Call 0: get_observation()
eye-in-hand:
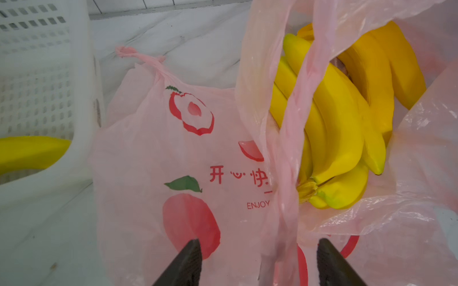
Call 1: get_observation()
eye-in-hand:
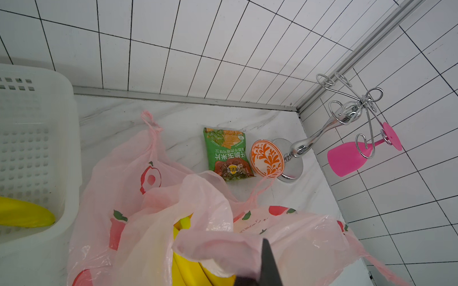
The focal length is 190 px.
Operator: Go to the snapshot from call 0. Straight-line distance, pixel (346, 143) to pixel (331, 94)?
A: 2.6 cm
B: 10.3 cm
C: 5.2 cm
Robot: C: 5.2 cm
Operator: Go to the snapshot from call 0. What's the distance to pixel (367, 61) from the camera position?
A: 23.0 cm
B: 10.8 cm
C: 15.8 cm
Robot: A: 23.0 cm
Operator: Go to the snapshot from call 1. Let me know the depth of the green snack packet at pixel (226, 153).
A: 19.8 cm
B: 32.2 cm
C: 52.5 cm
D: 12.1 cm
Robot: C: 52.5 cm
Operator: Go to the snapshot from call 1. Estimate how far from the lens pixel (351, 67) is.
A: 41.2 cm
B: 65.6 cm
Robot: B: 65.6 cm
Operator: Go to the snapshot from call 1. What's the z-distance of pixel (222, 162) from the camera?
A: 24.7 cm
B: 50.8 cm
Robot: B: 50.8 cm
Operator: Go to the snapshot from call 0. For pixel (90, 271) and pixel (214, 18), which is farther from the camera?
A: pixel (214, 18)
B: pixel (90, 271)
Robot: A: pixel (214, 18)
